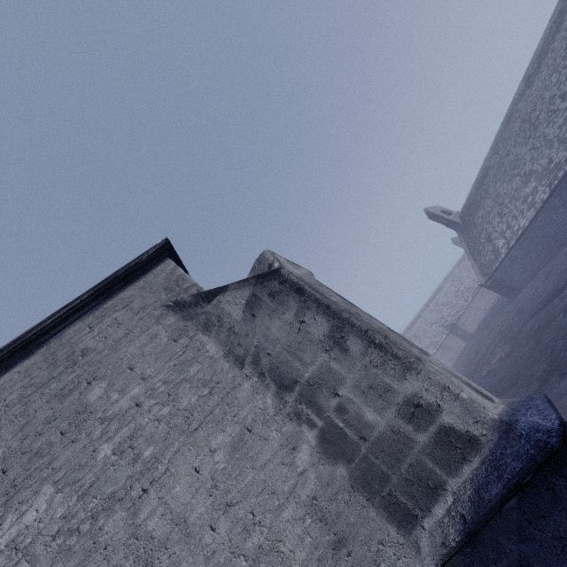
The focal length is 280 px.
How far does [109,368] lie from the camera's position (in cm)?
386

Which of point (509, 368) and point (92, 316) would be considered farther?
point (509, 368)

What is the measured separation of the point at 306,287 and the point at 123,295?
3.26m

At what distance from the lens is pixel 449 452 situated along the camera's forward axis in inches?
91.7

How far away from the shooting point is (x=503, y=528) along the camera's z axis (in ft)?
6.68

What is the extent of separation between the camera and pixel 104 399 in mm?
3607

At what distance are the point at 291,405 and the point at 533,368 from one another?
13.3m

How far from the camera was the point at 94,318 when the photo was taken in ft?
14.5

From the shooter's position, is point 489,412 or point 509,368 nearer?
point 489,412

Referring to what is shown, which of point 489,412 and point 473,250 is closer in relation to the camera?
point 489,412

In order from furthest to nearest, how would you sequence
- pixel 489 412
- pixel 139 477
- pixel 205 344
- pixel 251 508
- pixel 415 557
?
pixel 205 344
pixel 139 477
pixel 251 508
pixel 415 557
pixel 489 412

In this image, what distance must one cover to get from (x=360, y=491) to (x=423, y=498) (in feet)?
1.87

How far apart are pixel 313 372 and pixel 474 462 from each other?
150 cm

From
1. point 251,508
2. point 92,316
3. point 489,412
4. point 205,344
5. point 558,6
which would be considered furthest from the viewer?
point 558,6

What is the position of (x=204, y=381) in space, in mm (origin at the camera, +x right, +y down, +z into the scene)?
(-1003, 1238, 3586)

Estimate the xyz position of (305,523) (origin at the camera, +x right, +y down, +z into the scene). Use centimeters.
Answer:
(20, 224, 264)

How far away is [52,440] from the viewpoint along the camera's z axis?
338 centimetres

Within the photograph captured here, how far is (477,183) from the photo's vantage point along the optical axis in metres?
30.2

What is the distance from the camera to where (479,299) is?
4878 cm

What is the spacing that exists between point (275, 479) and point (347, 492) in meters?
0.71

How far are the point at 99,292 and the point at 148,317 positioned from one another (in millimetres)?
979

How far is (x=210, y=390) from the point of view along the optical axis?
3.51 meters

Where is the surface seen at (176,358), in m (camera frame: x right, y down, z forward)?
(-1.44, 1.01, 3.83)
